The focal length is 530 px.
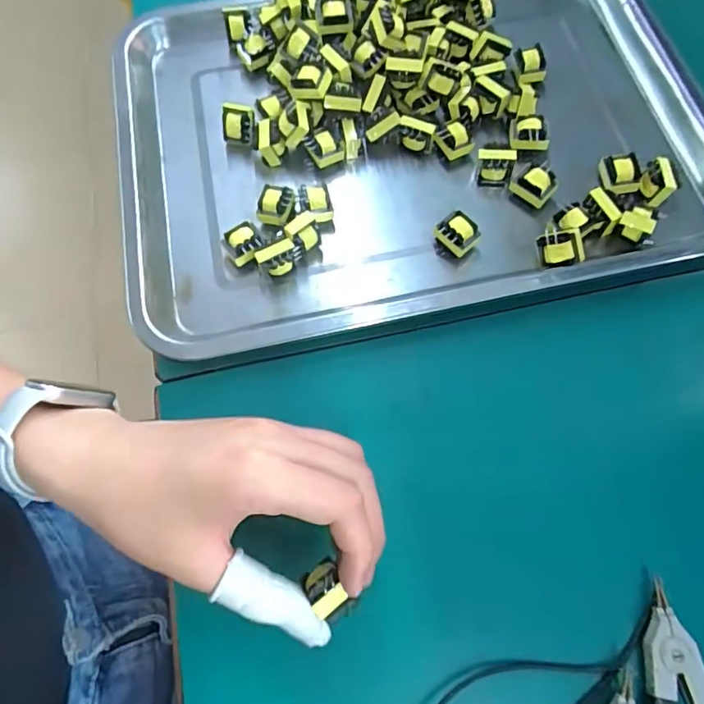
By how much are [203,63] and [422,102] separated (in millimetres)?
174

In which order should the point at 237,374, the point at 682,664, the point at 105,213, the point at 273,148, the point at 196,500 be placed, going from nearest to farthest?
1. the point at 196,500
2. the point at 682,664
3. the point at 237,374
4. the point at 273,148
5. the point at 105,213

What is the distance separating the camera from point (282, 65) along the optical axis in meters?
0.370

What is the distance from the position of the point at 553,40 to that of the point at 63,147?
5.929 feet

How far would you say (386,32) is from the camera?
0.350 metres

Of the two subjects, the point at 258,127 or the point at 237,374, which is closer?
the point at 237,374

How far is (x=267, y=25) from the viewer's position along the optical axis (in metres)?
0.378

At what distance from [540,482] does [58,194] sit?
6.472ft

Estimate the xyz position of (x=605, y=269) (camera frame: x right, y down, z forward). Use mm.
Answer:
(149, -48, 312)

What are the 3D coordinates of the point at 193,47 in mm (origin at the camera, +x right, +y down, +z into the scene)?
(-123, -235, 412)

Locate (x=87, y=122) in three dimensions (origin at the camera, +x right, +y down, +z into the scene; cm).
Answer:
(-83.3, -72.2, 167.7)

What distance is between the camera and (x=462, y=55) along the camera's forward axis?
392mm

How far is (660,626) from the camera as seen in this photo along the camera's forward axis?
10.12 inches

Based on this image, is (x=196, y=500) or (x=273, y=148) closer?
(x=196, y=500)

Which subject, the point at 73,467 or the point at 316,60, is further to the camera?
the point at 316,60

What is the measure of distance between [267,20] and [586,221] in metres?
0.260

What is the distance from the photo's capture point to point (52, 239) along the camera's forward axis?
189.8cm

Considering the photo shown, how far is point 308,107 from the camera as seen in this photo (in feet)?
1.190

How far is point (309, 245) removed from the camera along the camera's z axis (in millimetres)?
337

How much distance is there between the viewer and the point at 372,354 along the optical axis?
324 millimetres

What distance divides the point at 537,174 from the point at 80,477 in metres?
0.310

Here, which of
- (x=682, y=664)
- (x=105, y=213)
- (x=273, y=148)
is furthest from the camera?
(x=105, y=213)

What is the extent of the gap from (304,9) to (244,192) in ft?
0.442
